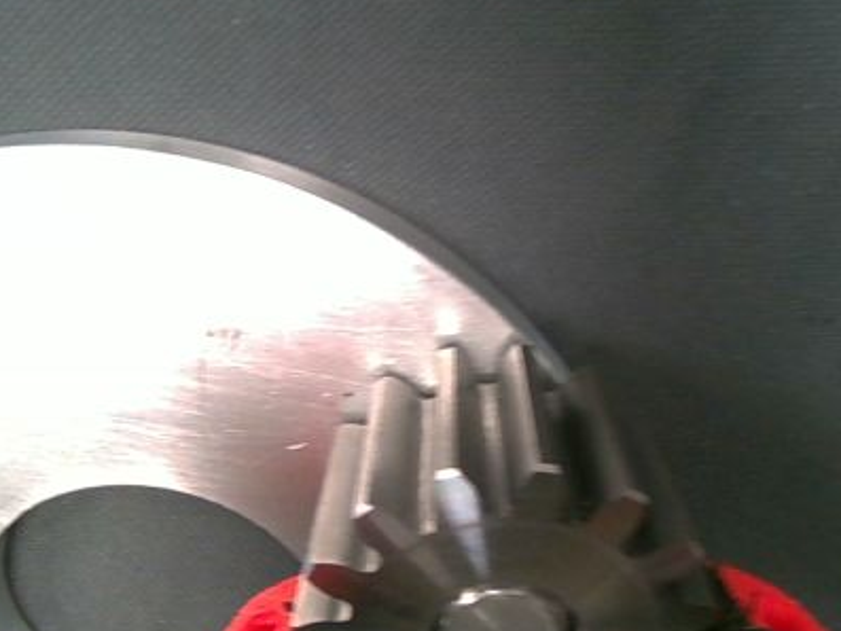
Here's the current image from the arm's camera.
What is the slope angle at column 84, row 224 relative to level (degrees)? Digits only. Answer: 3
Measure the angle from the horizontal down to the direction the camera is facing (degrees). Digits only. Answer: 70
